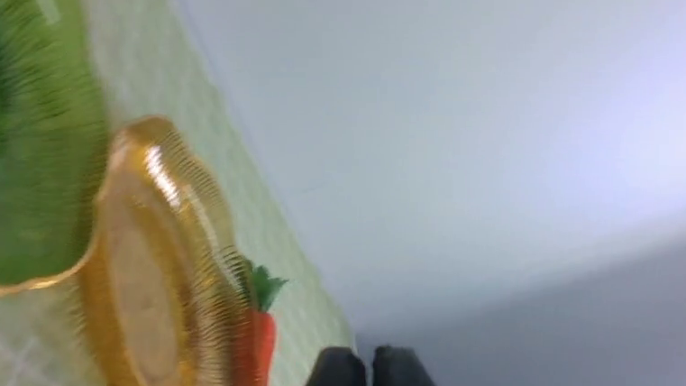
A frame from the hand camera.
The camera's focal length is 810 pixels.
How far off is the spot at pixel x=85, y=295 from whoever took this picture? (in centimeters) Use a full sentence. The estimated depth of the spot at pixel x=85, y=295 from the camera is 47.2 cm.
Measure the straight-line distance from the spot at pixel x=419, y=197 to the spot at pixel x=365, y=235. (in centimeters) Reply in plain English. Straight-line distance, the spot at pixel x=419, y=197 to the spot at pixel x=365, y=235: 9.8 cm.
The spot at pixel x=214, y=353 or the spot at pixel x=142, y=340, which one's closer? Use a full sentence. Looking at the spot at pixel x=142, y=340 and the spot at pixel x=214, y=353, the camera sits closer to the spot at pixel x=142, y=340.
What depth would a depth sensor at the camera report for the spot at pixel x=365, y=235? (in centimeters) Use a full sentence. The distance from the camera to the spot at pixel x=365, y=235 comes out to 111.3 cm.
How far is the spot at pixel x=419, y=197 from where the picture was taken? (in centimeters) Use a full sentence. The camera is separated from the spot at pixel x=419, y=197 by 106.9 cm.
